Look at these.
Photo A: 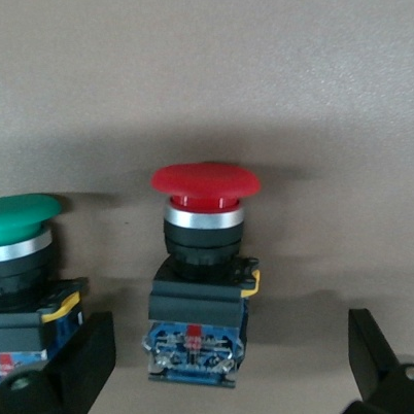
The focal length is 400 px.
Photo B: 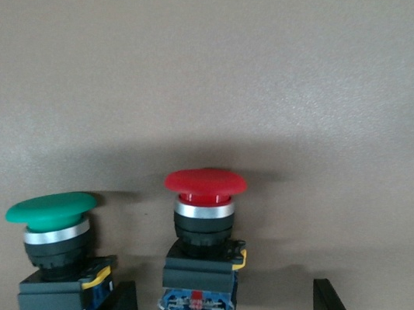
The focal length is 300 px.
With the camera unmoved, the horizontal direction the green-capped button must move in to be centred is right.
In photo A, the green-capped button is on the left.
